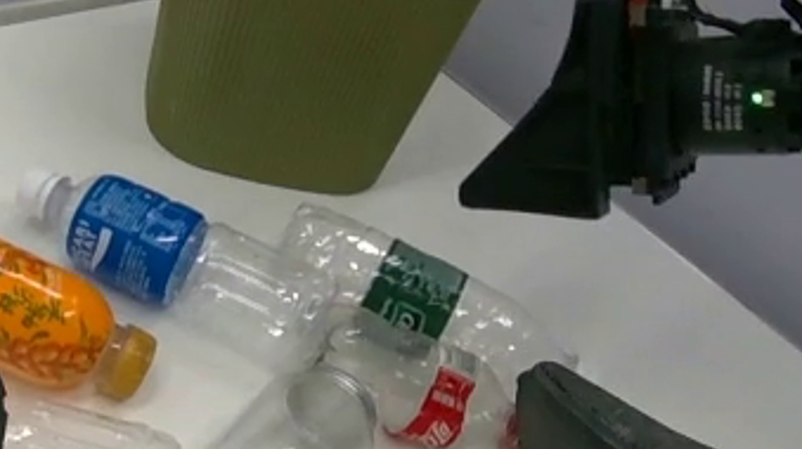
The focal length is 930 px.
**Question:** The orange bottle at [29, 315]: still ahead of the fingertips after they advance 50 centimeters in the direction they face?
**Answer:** nope

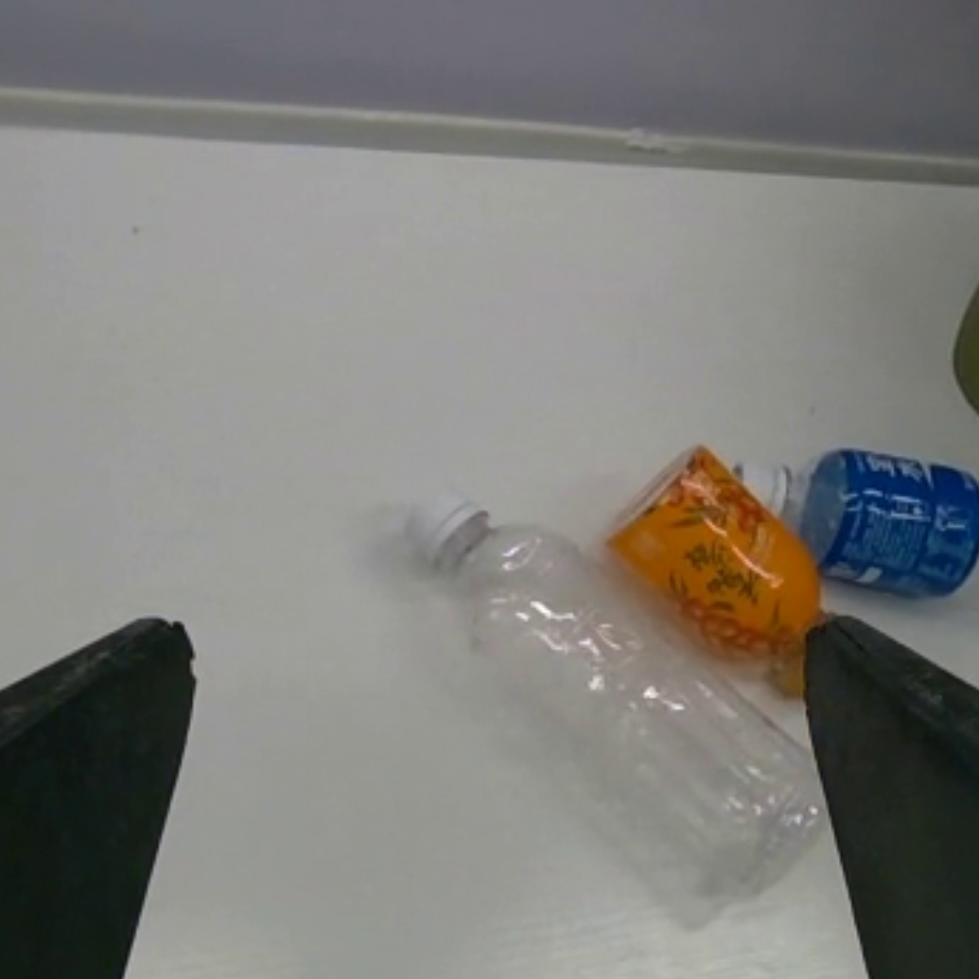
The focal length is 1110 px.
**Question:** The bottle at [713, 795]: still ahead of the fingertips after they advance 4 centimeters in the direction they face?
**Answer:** yep

